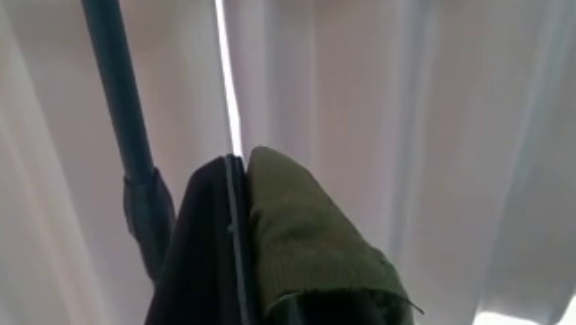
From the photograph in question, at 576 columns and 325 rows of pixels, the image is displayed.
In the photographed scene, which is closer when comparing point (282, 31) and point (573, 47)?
point (282, 31)

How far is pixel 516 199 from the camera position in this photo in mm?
952

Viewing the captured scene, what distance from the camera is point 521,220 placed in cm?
100.9

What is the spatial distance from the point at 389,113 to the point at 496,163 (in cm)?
21.1

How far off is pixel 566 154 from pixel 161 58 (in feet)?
2.04

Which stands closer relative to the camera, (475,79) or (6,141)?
(6,141)

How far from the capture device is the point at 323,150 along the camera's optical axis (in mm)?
807

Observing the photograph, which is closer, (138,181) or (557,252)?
(138,181)

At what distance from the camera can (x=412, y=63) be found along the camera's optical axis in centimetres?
73.2

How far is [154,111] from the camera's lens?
27.75 inches

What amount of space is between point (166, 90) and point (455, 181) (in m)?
0.45

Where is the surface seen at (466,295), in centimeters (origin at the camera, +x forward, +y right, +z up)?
(106.3, 30.7, -23.4)

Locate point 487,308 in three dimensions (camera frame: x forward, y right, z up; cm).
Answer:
(114.8, 37.0, -27.6)

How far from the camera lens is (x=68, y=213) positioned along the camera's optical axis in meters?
0.72

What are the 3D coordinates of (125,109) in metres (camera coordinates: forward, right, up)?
(0.328, -0.094, 0.031)

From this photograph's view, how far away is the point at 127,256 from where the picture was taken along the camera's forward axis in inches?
32.42

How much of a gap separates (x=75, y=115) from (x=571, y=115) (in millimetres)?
677

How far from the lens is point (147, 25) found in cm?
63.1

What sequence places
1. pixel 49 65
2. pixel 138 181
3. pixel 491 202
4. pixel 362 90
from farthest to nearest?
1. pixel 491 202
2. pixel 362 90
3. pixel 49 65
4. pixel 138 181

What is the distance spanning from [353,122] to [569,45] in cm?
28.6

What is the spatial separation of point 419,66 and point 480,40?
0.264ft

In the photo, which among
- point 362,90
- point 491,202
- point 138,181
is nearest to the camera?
point 138,181

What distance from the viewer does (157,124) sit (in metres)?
0.72
